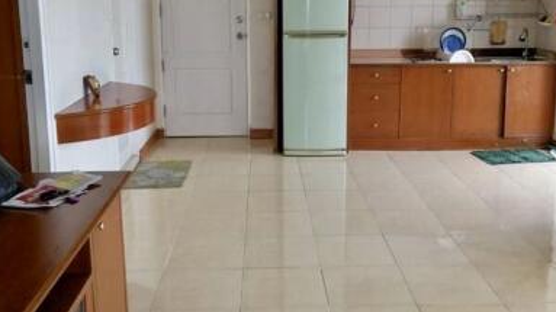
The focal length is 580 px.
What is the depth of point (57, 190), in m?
1.87
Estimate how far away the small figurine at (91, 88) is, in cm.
341.6
